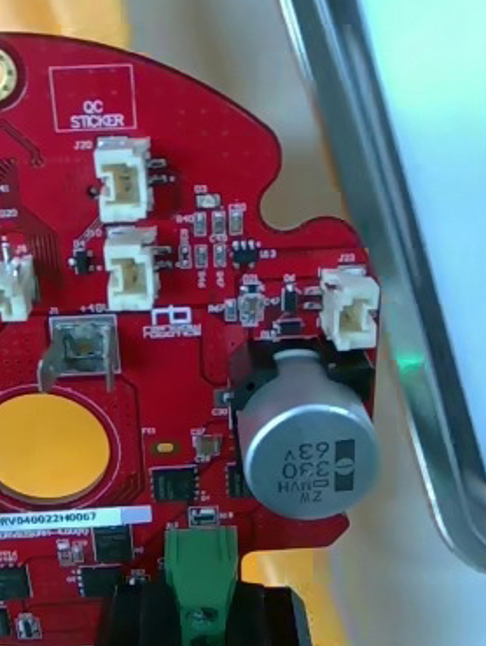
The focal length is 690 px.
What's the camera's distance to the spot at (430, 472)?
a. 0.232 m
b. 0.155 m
a

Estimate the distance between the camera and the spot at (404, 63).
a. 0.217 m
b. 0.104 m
a

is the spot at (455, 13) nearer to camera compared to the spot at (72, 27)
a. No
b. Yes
a

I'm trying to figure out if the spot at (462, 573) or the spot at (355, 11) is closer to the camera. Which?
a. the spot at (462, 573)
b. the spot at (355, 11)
b

